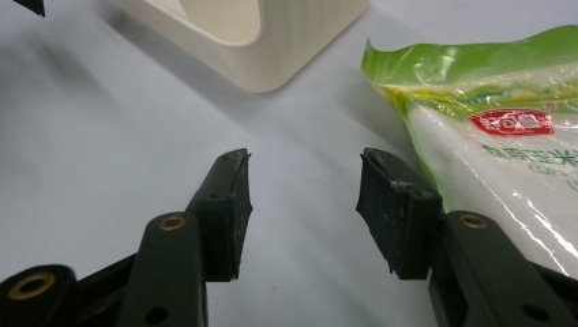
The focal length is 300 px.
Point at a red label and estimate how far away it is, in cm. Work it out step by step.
Pixel: (505, 123)
Edge pixels: (473, 122), (551, 122)
Span in the image = 551 - 473 = 78 px
Actual span ≈ 3.8 cm
Distance from the camera = focal length × actual span / span in the image = 300 × 3.8 / 78 = 14.6 cm
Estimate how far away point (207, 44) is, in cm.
17.2
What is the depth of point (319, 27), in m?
0.187
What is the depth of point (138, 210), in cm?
17.6
